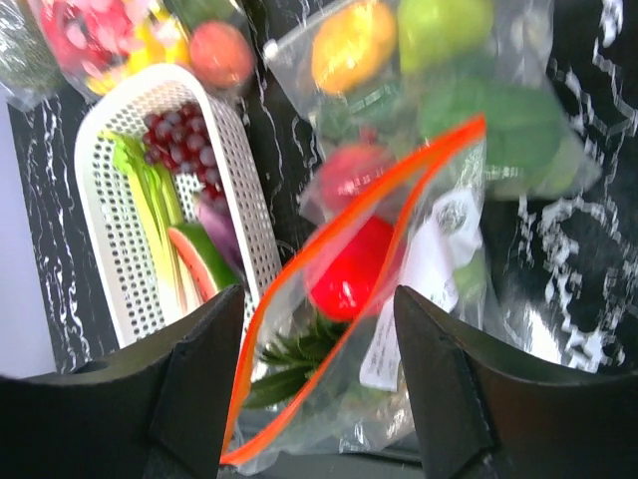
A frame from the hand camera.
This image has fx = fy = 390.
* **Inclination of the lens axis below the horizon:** 60°
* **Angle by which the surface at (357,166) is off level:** 24°
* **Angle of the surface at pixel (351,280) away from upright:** 68°
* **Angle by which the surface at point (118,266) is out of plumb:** 15°
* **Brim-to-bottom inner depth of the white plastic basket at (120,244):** 82 mm
